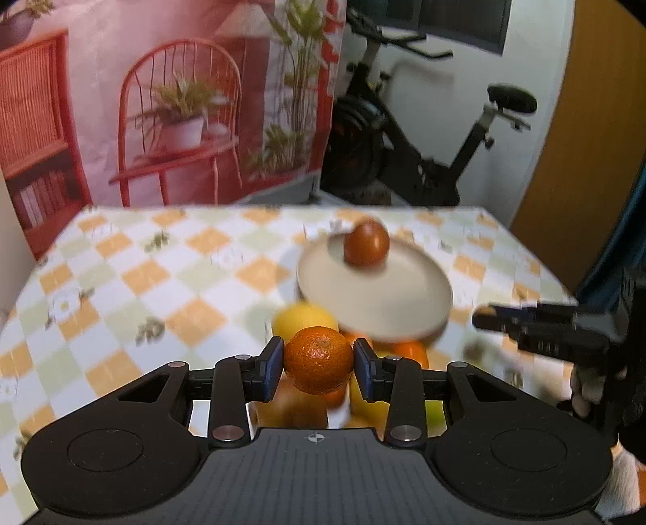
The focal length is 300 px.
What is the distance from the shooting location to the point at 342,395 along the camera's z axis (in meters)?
0.26

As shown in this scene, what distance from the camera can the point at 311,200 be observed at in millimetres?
1502

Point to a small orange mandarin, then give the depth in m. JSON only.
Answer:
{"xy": [318, 365], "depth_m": 0.135}

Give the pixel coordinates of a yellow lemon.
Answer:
(300,320)

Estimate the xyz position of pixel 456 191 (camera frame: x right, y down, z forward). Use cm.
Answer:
(60.1, -36.1, 117.7)

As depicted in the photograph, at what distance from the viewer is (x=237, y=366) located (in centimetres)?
10.0

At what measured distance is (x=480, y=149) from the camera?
1.22 meters

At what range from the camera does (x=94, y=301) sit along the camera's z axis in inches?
11.91

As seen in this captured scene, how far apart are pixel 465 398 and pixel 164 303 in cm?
33.1

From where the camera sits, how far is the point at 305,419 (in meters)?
0.19

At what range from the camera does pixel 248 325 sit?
12.41 inches

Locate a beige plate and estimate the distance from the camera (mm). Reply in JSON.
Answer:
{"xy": [403, 301], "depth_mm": 365}

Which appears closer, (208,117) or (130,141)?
(130,141)

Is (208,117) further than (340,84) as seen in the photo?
No

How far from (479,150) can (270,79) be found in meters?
1.01

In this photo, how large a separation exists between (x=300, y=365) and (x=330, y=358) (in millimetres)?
14

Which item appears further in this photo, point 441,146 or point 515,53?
point 441,146

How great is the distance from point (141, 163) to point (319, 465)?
871 millimetres

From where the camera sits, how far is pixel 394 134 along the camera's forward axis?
1.19m

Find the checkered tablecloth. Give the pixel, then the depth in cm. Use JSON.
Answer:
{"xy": [133, 278], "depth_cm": 34.3}

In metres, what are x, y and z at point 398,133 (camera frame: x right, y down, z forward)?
(0.353, -0.611, 1.176)
